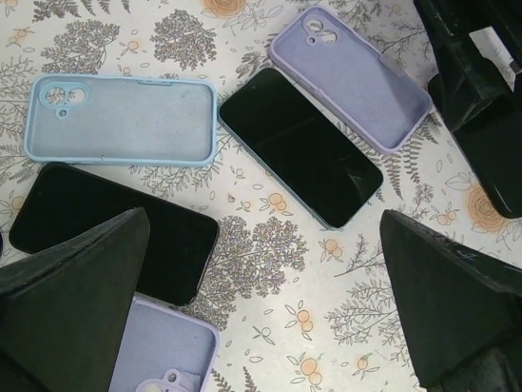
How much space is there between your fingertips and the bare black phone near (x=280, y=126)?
214 mm

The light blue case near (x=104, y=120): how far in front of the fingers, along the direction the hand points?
167 mm

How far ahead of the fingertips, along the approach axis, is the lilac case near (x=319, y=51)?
252 mm

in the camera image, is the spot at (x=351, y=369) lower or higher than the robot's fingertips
lower

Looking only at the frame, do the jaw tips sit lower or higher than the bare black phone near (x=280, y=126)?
lower

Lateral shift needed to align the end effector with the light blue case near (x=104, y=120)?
132 mm to the left

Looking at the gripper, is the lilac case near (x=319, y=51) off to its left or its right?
right

